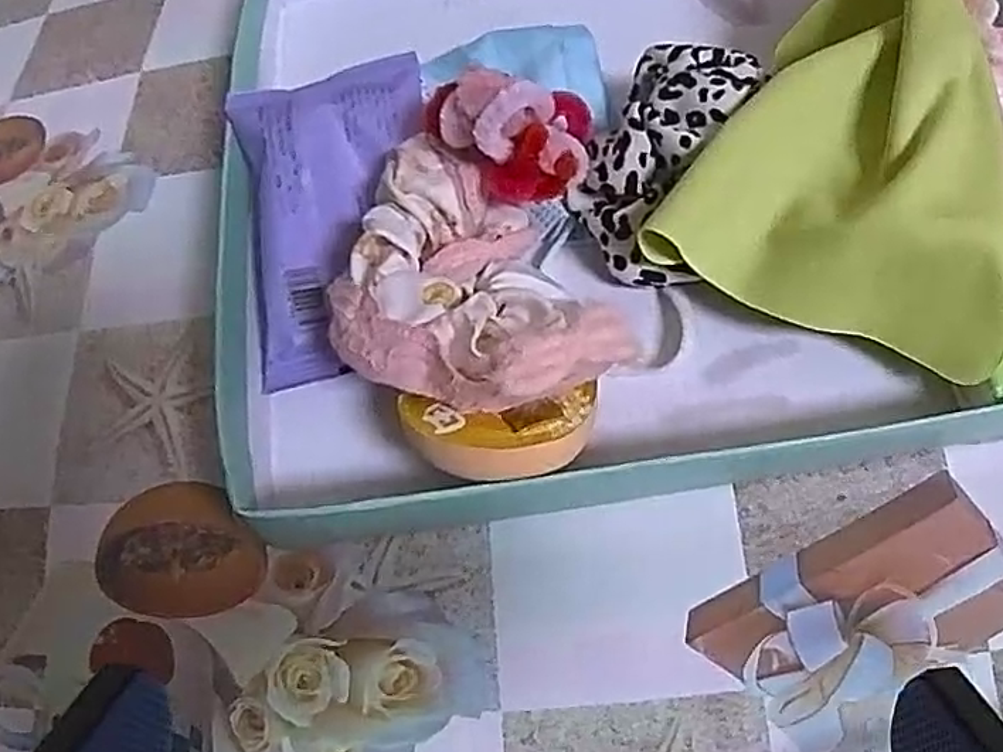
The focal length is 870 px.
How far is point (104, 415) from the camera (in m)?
0.249
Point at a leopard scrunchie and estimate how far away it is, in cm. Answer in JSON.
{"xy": [650, 140], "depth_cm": 23.4}
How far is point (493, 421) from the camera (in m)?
0.204
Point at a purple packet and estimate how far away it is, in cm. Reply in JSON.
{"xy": [310, 197], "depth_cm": 24.3}
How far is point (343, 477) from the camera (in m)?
0.235
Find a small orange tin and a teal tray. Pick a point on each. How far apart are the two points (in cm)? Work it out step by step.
Small orange tin: at (502, 438), depth ≈ 20.1 cm
Teal tray: at (801, 453), depth ≈ 21.2 cm
Offset across the image ≈ 7.5 cm
Depth offset = 21.2 − 20.1 = 1.1 cm
Total distance = √(offset across the image² + depth offset²) = √(7.5² + 1.1²) = 7.6 cm
